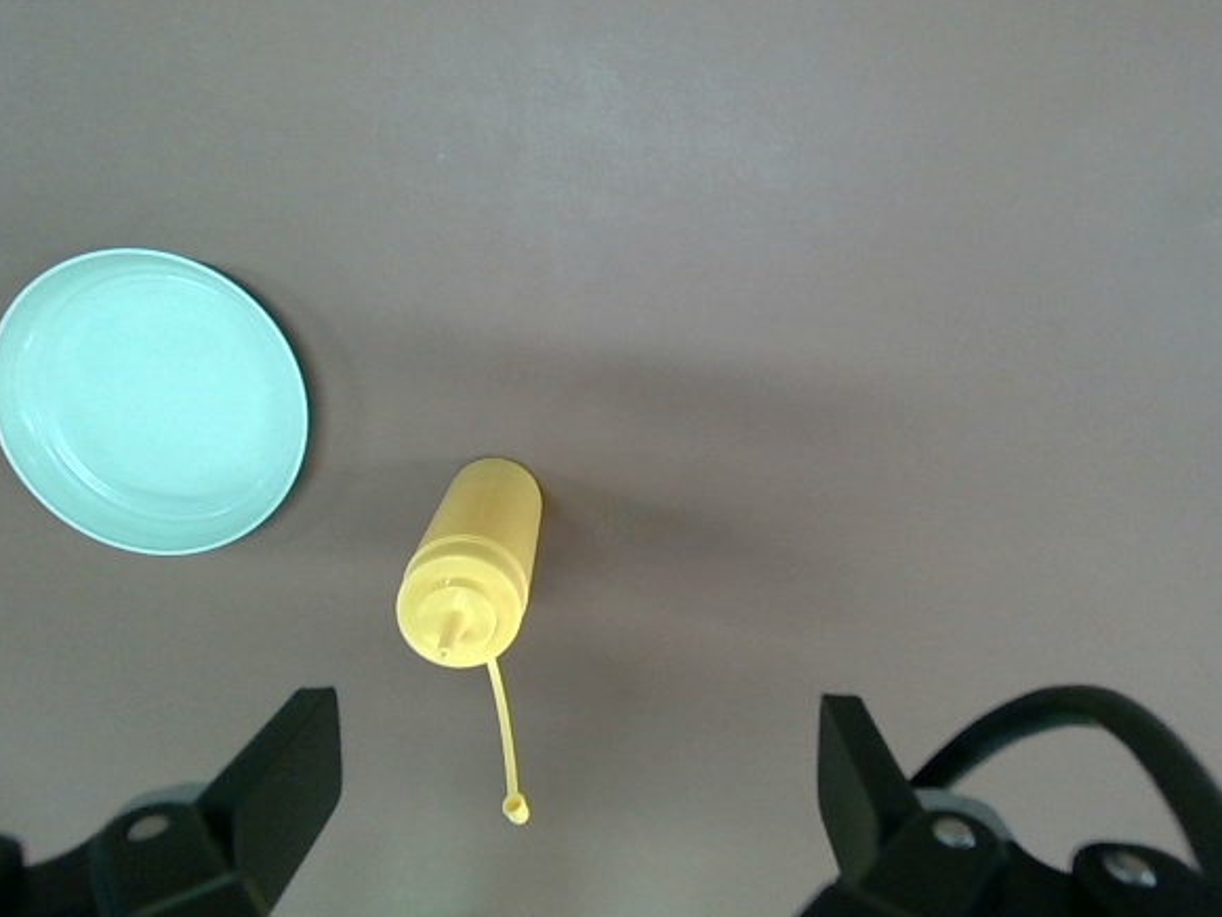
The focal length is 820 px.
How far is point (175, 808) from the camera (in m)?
0.11
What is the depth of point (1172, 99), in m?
0.51
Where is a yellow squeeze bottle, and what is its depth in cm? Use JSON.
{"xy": [470, 571], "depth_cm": 40.9}
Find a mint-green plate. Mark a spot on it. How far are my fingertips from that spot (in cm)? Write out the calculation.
Where the fingertips would meet: at (586, 712), depth ≈ 16.4 cm
Mint-green plate: at (146, 390), depth ≈ 53.0 cm
Forward = object depth − fingertip depth = 53.0 − 16.4 = 36.6 cm
Right of the fingertips ≈ -31.3 cm
Down from the fingertips ≈ -7.7 cm
Total distance = √(forward² + right² + down²) = √(36.6² + (-31.3)² + (-7.7)²) = 48.8 cm
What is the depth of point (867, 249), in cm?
52.4
